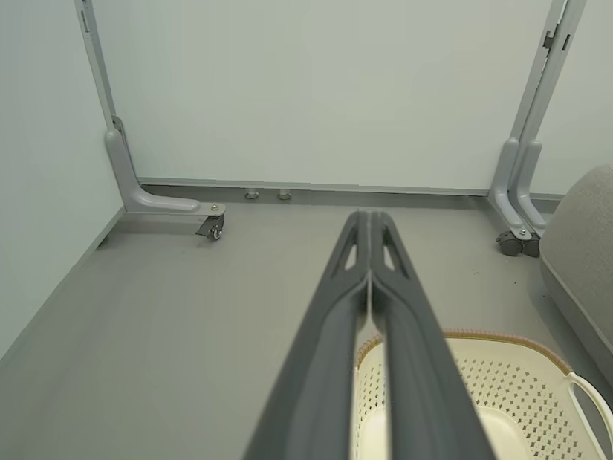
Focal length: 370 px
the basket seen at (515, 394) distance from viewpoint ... 51.1cm
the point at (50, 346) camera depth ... 68.2cm
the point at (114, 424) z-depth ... 57.6cm
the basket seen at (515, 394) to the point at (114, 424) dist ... 58.4cm
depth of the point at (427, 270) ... 80.5cm
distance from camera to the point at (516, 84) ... 77.9cm
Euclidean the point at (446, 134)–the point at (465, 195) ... 20.1cm
